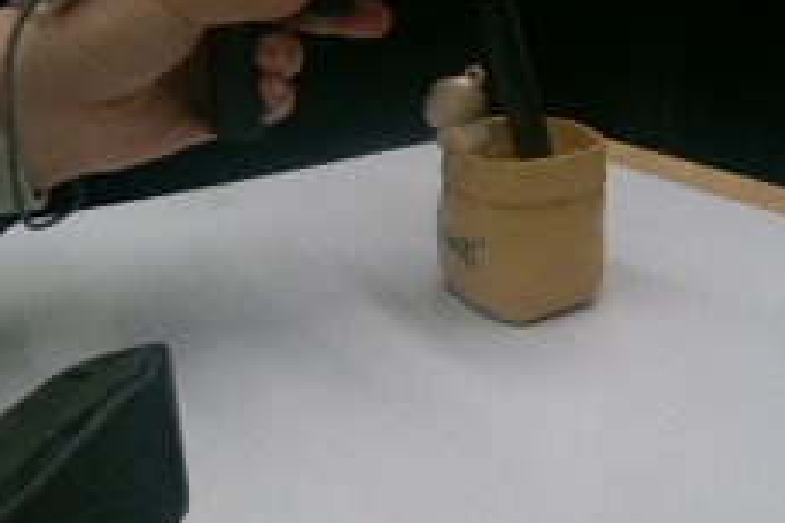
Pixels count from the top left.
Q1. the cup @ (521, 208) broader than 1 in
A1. Yes.

